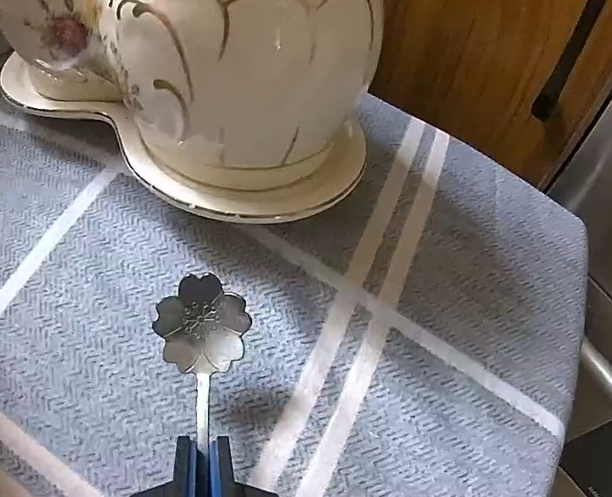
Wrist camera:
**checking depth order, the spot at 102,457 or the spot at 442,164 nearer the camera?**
the spot at 102,457

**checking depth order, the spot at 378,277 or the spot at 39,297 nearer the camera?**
the spot at 39,297

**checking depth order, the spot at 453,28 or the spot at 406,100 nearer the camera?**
the spot at 453,28

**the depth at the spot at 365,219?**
8.0 inches

